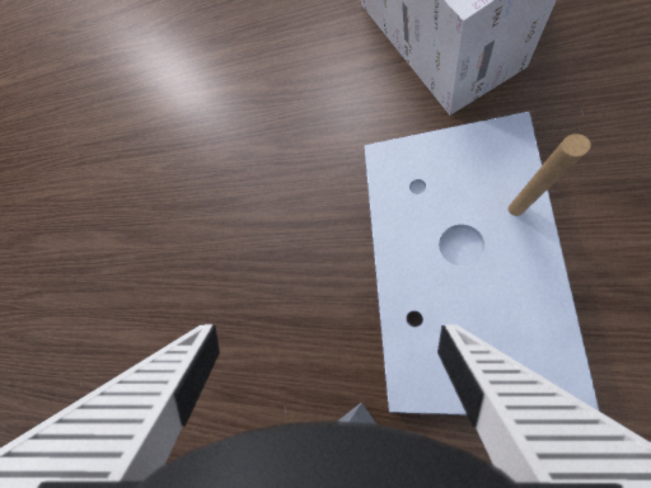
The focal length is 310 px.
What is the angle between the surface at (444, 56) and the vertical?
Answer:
0°
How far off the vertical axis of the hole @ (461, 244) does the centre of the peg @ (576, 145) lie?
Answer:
3.0 centimeters
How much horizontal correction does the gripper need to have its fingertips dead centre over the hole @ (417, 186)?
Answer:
8.0 centimeters
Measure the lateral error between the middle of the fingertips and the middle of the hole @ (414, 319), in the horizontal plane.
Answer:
2.8 centimeters
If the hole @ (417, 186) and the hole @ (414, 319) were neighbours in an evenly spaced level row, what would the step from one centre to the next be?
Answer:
6.8 centimeters
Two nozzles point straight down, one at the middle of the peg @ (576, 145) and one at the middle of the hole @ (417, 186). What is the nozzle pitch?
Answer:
4.7 centimeters
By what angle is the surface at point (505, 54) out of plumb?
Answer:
0°
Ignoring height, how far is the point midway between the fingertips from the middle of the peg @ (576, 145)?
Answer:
9.5 centimeters
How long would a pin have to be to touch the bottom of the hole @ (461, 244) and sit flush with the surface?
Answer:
0.6 centimeters
